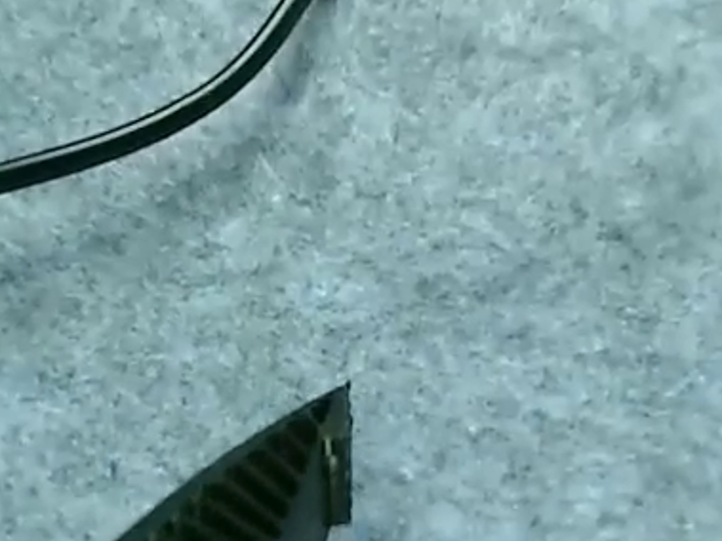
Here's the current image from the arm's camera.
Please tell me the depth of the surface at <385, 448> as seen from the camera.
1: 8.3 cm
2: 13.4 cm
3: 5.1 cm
2: 13.4 cm
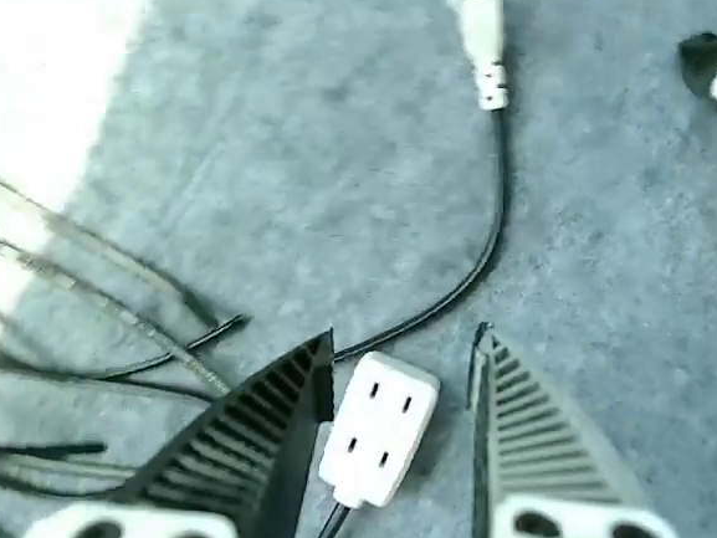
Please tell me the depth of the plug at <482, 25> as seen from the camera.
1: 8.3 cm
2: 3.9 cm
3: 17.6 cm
3: 17.6 cm
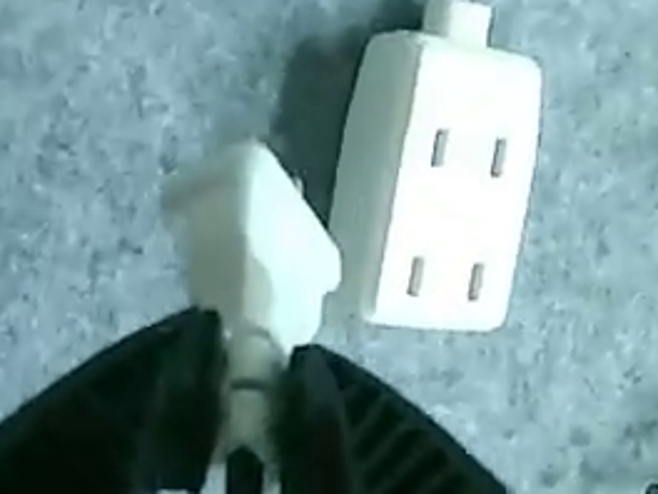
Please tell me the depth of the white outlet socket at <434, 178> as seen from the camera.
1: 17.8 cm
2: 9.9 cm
1: 17.8 cm
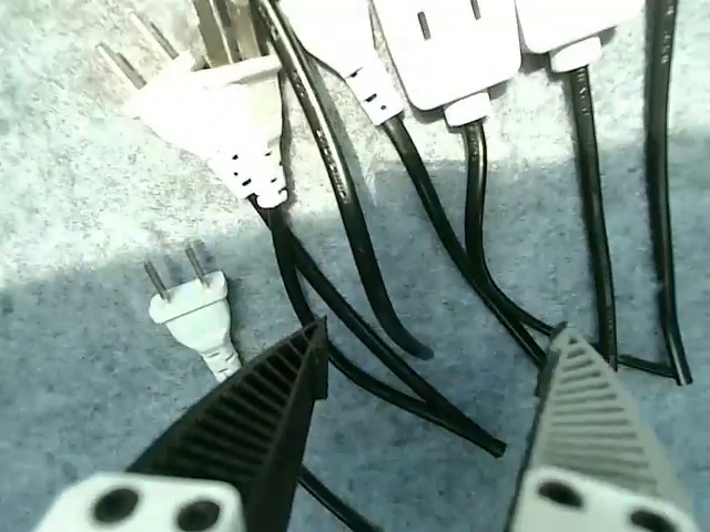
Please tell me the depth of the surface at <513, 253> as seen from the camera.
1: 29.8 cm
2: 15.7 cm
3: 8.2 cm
2: 15.7 cm
